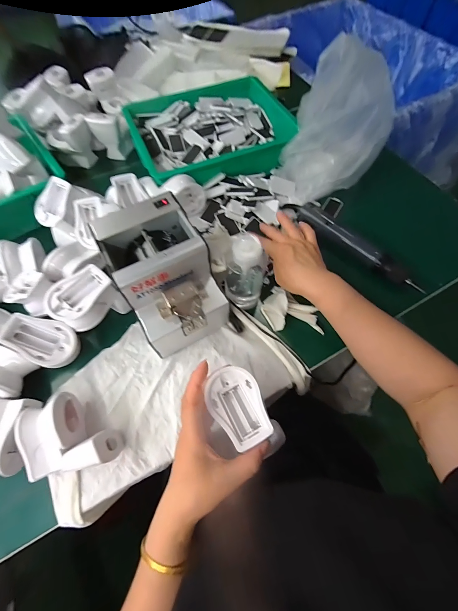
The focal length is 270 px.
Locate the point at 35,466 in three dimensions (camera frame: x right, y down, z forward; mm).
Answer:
(-236, 196, 325)

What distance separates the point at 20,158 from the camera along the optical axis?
0.511 m

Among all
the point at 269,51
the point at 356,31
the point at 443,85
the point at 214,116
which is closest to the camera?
the point at 214,116

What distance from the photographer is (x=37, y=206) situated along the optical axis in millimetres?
491

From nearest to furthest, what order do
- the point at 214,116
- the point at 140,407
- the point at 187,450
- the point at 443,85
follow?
the point at 187,450, the point at 140,407, the point at 214,116, the point at 443,85

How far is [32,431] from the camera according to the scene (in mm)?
331

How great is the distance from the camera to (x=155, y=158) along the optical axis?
0.568m

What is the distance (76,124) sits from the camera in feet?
1.819

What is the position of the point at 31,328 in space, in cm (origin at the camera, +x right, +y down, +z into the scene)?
(-27.9, 3.2, 37.6)

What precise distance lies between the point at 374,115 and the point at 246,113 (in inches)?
12.80

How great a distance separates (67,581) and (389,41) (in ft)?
6.734

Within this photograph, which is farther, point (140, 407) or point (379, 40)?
point (379, 40)

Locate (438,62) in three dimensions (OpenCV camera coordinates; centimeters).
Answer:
(68.3, -79.2, 87.0)

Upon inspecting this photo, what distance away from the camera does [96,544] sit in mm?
808

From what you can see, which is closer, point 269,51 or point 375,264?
point 375,264

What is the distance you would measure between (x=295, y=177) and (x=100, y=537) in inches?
44.59

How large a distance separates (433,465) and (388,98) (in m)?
0.553

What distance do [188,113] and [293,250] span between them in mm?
461

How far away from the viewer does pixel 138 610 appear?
263mm

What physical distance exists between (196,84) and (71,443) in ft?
2.866

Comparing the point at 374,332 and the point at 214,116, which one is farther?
the point at 214,116

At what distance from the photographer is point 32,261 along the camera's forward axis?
444mm

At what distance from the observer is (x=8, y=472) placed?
32.6cm
